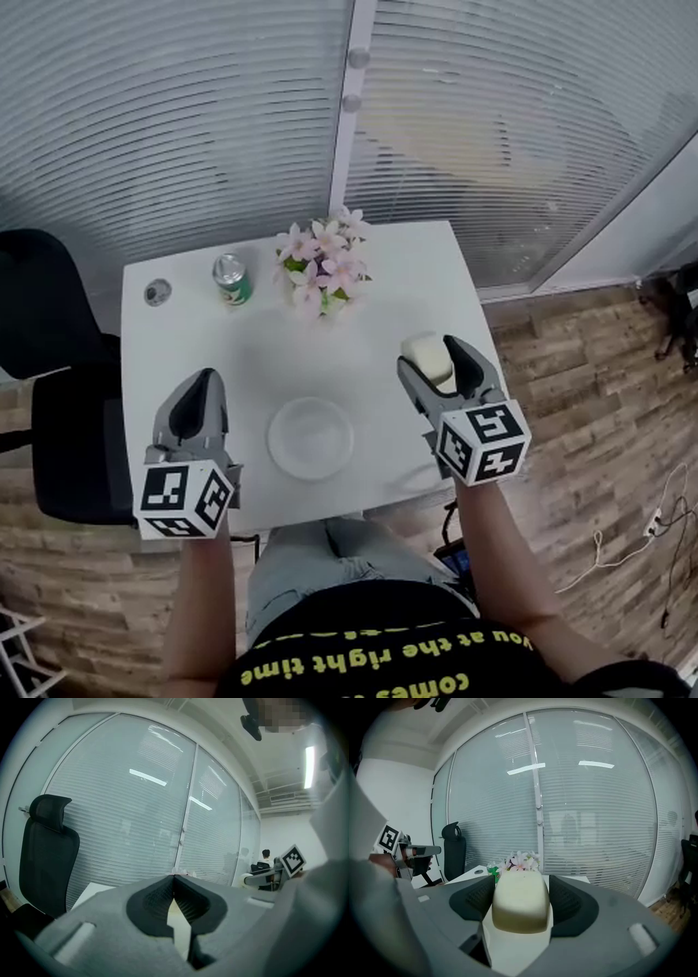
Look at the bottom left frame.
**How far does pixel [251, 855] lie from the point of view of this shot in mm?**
1492 mm.

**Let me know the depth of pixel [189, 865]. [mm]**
636 mm.

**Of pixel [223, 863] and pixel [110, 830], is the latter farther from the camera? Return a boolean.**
False

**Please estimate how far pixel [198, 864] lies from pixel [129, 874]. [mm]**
538 mm.

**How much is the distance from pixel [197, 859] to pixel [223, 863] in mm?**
453 mm.

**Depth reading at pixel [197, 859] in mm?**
670 mm.

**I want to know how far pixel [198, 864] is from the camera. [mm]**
681 mm.

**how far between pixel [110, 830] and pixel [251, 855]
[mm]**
2450 mm.

